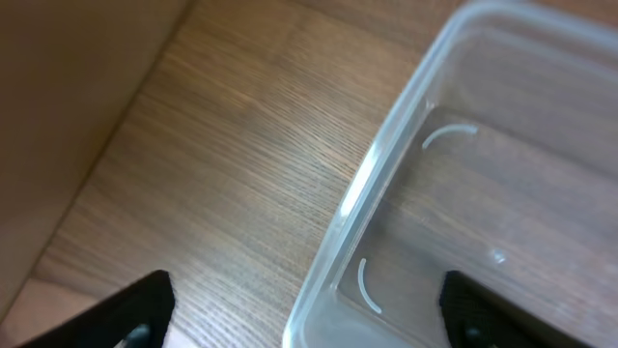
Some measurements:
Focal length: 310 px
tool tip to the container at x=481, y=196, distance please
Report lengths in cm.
17.4
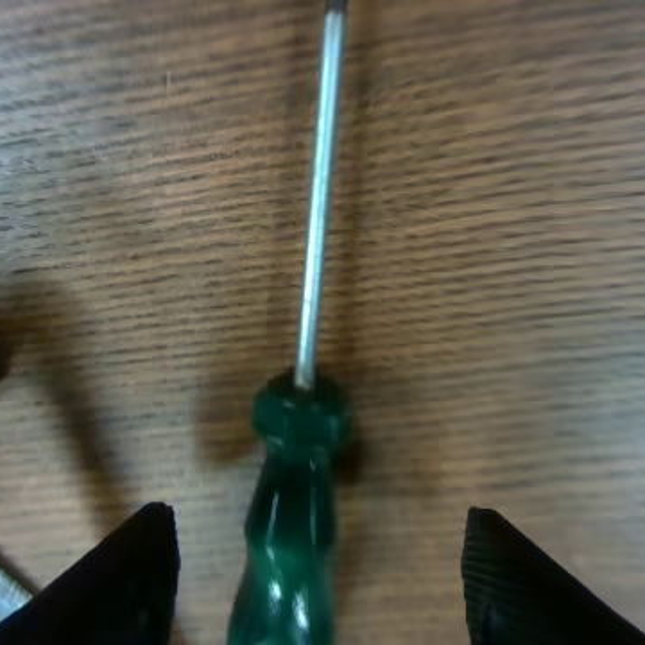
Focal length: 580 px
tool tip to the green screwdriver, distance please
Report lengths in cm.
1.5
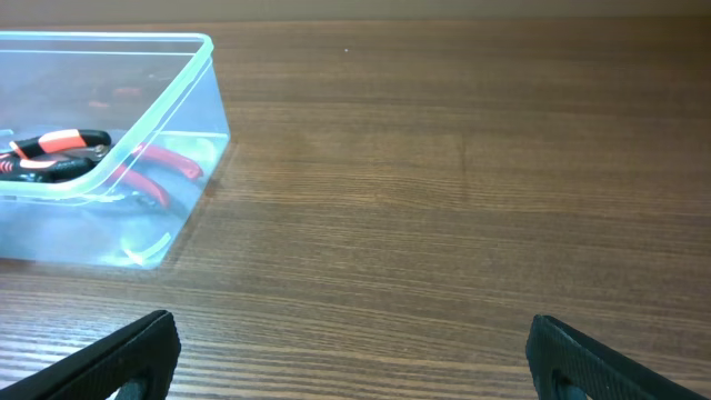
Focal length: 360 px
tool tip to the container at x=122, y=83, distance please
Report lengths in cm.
36.9
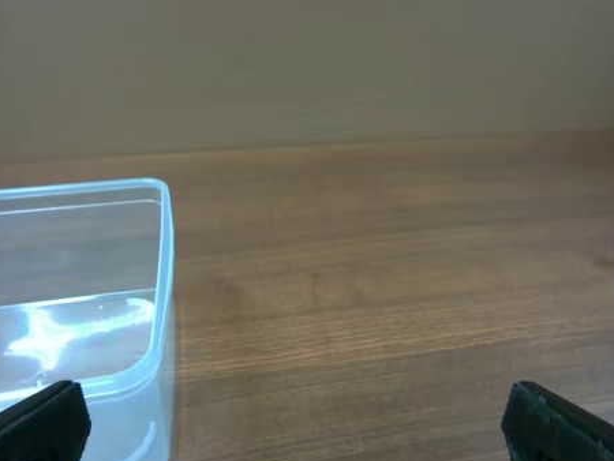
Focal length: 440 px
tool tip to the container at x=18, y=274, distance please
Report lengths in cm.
34.3
